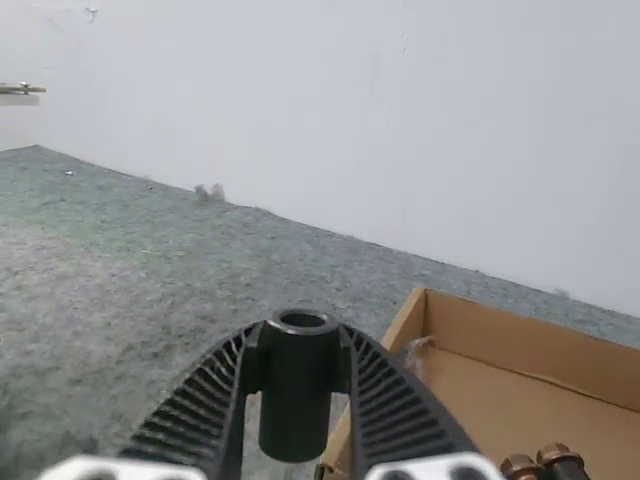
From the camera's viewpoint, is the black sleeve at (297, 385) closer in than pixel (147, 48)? Yes.
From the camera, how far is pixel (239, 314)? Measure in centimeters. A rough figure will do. I'd say 33 cm.
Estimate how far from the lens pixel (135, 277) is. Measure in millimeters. Maybe 374 mm.
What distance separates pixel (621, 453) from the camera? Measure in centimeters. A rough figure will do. It's about 25 cm away.
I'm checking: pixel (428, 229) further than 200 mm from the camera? Yes.
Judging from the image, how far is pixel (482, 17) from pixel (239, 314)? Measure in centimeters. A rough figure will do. Best guess: 31 cm.
